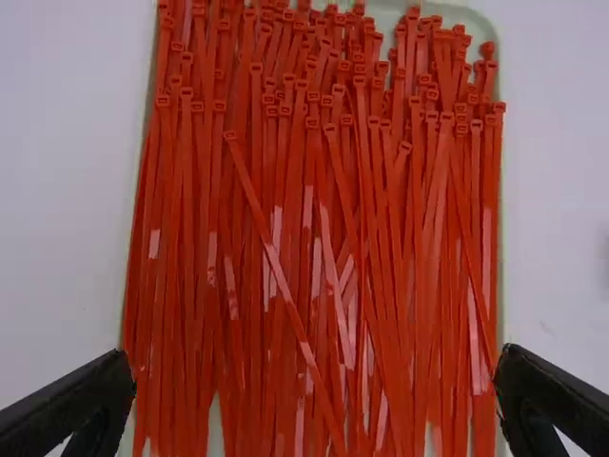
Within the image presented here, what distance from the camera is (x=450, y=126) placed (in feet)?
0.886

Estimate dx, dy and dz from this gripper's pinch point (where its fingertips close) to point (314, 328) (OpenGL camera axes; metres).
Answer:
(0.001, -0.030, -0.152)

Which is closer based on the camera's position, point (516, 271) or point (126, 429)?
point (126, 429)

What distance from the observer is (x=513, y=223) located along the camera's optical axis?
0.285 meters

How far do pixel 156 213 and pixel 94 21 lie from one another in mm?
148

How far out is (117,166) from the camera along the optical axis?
0.248 metres

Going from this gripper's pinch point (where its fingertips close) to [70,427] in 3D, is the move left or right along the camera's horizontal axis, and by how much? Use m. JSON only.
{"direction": "left", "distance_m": 0.048}

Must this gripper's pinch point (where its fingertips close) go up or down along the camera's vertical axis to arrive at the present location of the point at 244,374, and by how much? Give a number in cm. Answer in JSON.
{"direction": "down", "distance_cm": 5.7}

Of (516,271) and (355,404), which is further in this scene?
(516,271)

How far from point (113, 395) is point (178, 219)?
168 millimetres

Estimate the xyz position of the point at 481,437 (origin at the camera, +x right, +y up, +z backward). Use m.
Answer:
(0.118, -0.144, -0.258)

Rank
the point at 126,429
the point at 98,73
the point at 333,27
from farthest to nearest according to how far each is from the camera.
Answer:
the point at 333,27 → the point at 98,73 → the point at 126,429

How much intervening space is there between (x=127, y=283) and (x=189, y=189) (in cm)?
7.2

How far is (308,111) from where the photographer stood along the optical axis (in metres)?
0.260

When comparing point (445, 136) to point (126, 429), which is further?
point (445, 136)

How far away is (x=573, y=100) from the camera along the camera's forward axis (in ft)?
1.000

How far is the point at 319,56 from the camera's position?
0.883 feet

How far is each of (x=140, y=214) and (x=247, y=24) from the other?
0.154 m

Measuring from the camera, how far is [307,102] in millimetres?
260

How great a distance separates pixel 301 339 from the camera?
243 millimetres

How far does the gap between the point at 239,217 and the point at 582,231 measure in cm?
26.7

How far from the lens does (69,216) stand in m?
0.241

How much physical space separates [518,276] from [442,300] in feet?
0.223

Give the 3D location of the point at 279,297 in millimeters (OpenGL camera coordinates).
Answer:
(-22, -43, -246)

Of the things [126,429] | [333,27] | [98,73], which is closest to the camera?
[126,429]

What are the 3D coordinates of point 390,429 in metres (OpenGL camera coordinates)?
(0.052, -0.133, -0.248)

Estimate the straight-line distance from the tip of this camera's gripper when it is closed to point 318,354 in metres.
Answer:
0.157
